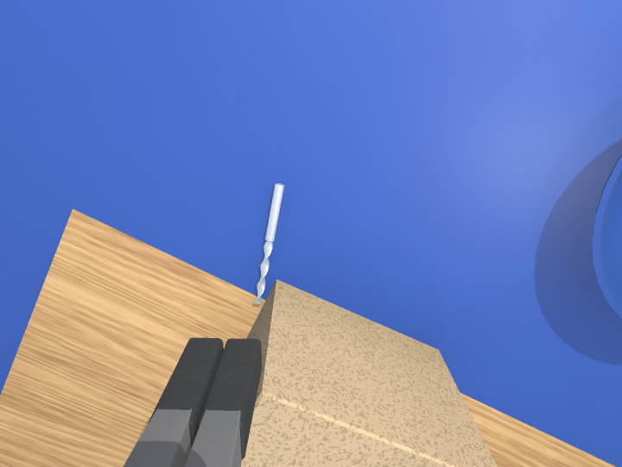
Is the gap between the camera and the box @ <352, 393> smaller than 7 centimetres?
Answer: no
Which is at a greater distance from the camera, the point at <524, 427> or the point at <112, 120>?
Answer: the point at <524, 427>
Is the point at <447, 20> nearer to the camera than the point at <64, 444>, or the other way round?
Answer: the point at <447, 20>
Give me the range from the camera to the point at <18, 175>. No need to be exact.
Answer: 19 centimetres
